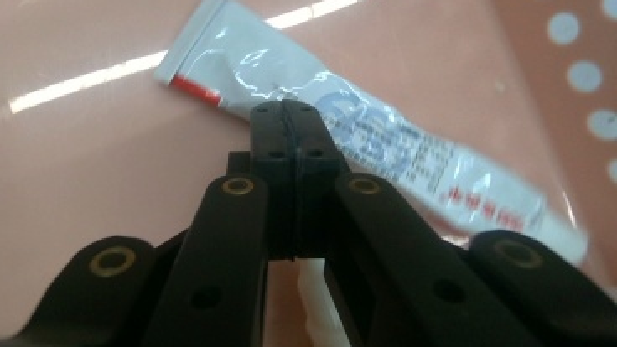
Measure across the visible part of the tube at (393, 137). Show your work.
Real span ≈ 15.0 cm
Edge pixels: (181, 30), (584, 233)
Apparent span = √((584 - 181)² + (233 - 30)²) = 451 px
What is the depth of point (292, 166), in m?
0.080
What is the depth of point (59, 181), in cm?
11.3
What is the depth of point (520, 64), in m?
0.121
